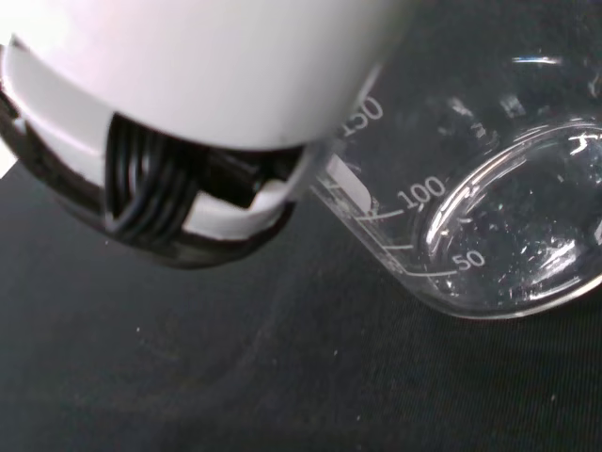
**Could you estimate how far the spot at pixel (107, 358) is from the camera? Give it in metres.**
0.225 m.

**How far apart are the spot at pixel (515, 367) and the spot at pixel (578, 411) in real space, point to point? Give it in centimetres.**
1.6 cm.

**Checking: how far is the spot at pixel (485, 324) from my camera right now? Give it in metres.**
0.132 m.

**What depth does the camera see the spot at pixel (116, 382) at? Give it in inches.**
8.3 in.

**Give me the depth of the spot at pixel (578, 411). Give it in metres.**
0.107 m.

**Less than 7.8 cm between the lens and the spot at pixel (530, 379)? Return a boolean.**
False

